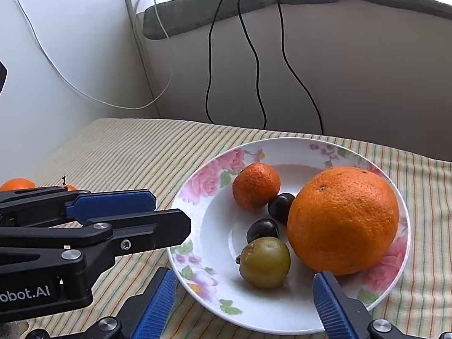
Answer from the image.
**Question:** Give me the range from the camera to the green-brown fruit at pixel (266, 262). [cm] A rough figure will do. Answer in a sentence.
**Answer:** Seen from the camera, the green-brown fruit at pixel (266, 262) lies at a depth of 15 centimetres.

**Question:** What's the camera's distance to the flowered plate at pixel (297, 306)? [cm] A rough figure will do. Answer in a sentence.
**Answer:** Looking through the camera, the flowered plate at pixel (297, 306) is about 14 centimetres away.

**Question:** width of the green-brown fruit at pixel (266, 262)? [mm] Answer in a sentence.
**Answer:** A gripper closing on the green-brown fruit at pixel (266, 262) needs an opening of about 31 millimetres.

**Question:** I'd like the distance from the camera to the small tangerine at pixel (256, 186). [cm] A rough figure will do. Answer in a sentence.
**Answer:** From the viewpoint of this photo, the small tangerine at pixel (256, 186) is 19 centimetres away.

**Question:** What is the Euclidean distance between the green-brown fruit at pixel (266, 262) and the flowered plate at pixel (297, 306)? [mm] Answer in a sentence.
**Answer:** A straight line from the green-brown fruit at pixel (266, 262) to the flowered plate at pixel (297, 306) would be 33 millimetres long.

